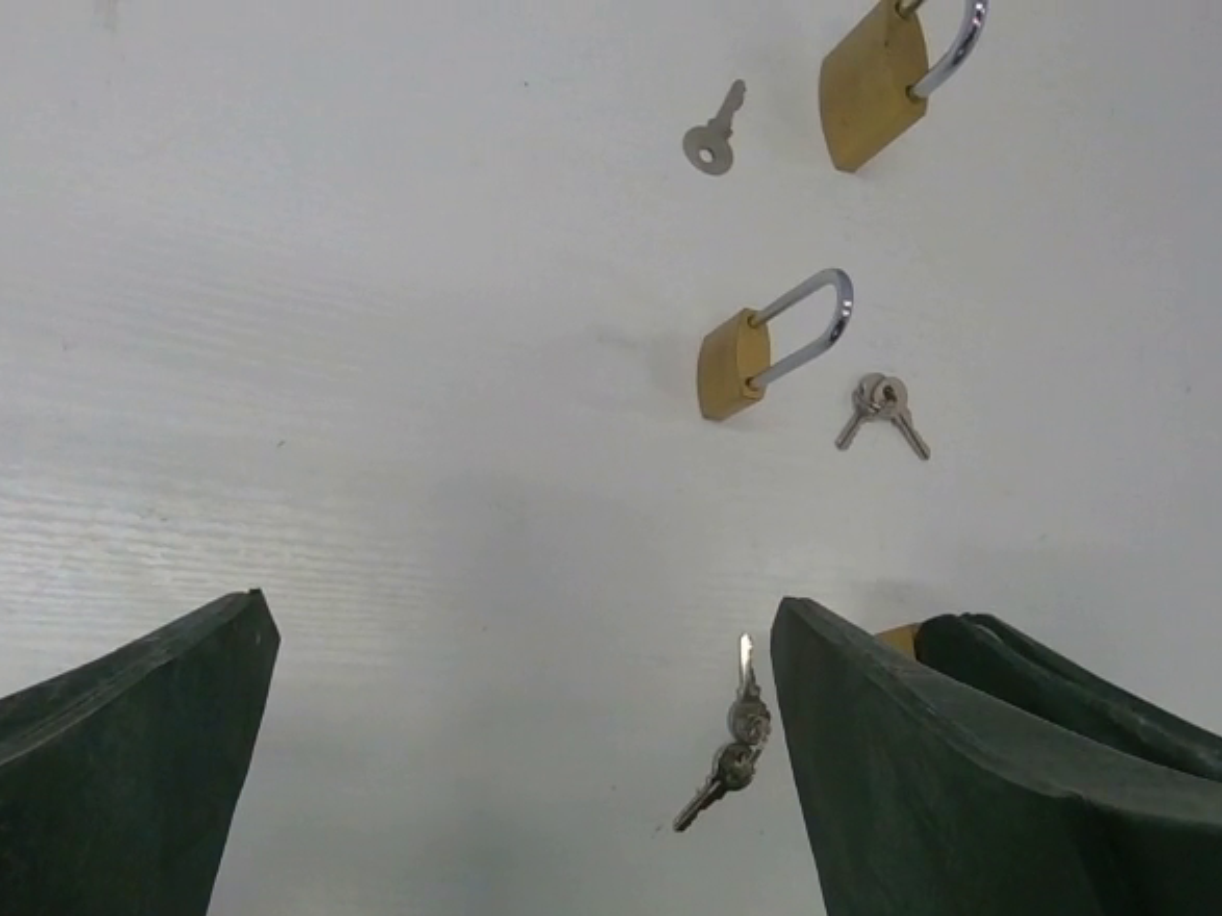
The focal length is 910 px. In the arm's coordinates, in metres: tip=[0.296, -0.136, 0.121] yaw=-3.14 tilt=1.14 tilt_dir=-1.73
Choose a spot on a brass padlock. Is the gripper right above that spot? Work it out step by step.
Brass padlock: at (875, 82)
Going straight down, the gripper lands at: (406, 652)
Gap right in the picture ≈ 0.151 m
Gap up in the picture ≈ 0.202 m
Picture right, in the arm's axes = (cos(yaw), sin(yaw)) = (cos(-3.14), sin(-3.14)) = (-1.000, -0.002)
Picture up, in the arm's axes = (-sin(yaw), cos(yaw)) = (0.002, -1.000)
Move = gap right * picture right + gap up * picture up = 0.151 * (-1.000, -0.002) + 0.202 * (0.002, -1.000) = (-0.151, -0.202) m
Goal = tip + move = (0.296, -0.136) + (-0.151, -0.202) = (0.145, -0.338) m
Distance to move = sqrt((-0.151)^2 + (-0.202)^2) = 0.252 m
Lined up (within 0.02 m)? 0.252 >= 0.02, so no
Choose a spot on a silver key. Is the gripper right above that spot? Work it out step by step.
Silver key: at (708, 136)
Going straight down, the gripper lands at: (406, 652)
Gap right in the picture ≈ 0.099 m
Gap up in the picture ≈ 0.186 m
Picture right, in the arm's axes = (cos(yaw), sin(yaw)) = (cos(-3.14), sin(-3.14)) = (-1.000, -0.002)
Picture up, in the arm's axes = (-sin(yaw), cos(yaw)) = (0.002, -1.000)
Move = gap right * picture right + gap up * picture up = 0.099 * (-1.000, -0.002) + 0.186 * (0.002, -1.000) = (-0.099, -0.186) m
Goal = tip + move = (0.296, -0.136) + (-0.099, -0.186) = (0.197, -0.322) m
Distance to move = sqrt((-0.099)^2 + (-0.186)^2) = 0.211 m
Lined up (within 0.02 m)? 0.211 >= 0.02, so no
